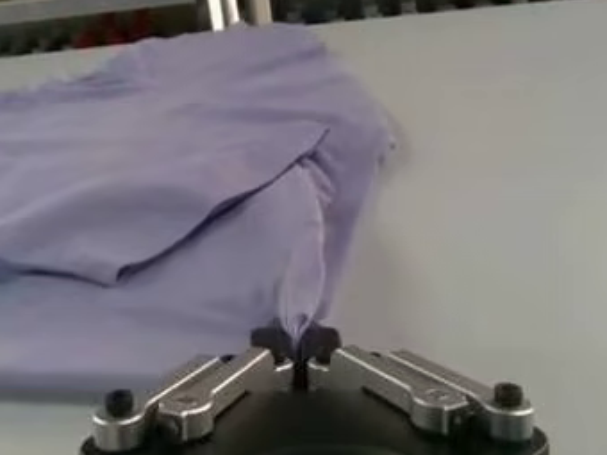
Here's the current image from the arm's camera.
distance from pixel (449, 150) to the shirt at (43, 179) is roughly 0.239 metres
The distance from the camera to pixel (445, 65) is 0.427 metres.
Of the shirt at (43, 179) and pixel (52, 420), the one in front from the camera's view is pixel (52, 420).
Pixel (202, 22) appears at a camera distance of 0.937 metres.
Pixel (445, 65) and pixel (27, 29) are 1.124 metres apart.
